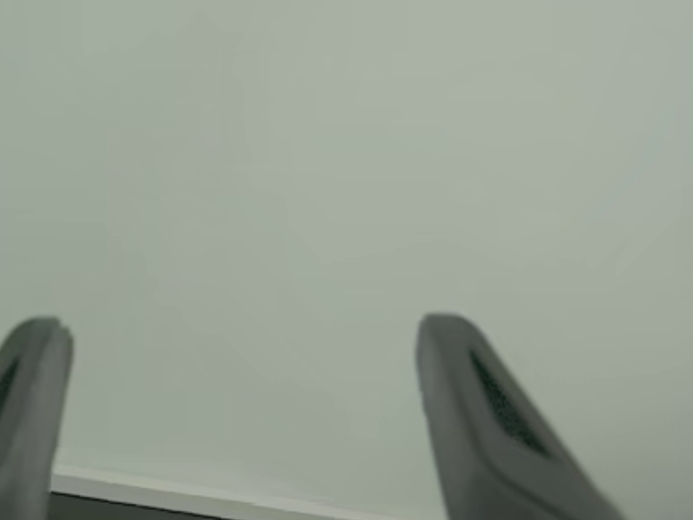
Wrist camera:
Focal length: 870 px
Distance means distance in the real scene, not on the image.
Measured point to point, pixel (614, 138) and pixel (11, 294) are 0.516 meters apart.
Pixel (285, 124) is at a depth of 0.678 meters.
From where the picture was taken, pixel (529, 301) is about 0.799 meters away.
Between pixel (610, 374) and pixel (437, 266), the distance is 0.218 meters.
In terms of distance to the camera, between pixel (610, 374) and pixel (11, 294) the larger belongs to pixel (610, 374).
